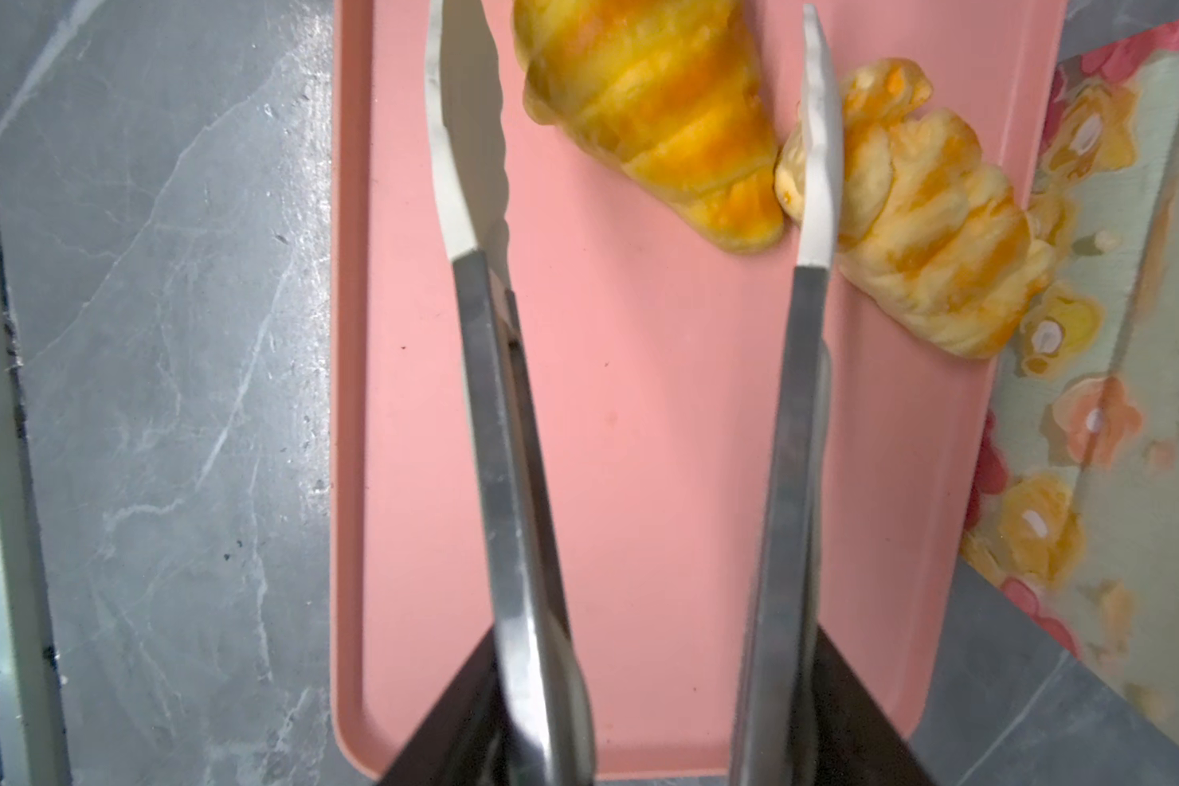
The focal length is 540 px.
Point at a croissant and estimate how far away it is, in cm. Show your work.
Position in the image: (636, 65)
Endpoints: (524, 83), (754, 36)
Size in pixels = sqrt((754 - 524)^2 + (83 - 36)^2) = 235 px
Actual size: about 7.7 cm
Distance from the camera = focal length * actual size / size in pixels = 540 * 7.7 / 235 = 17.7 cm
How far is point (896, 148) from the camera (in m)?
0.185
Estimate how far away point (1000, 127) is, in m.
0.225
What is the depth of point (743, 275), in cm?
22.3
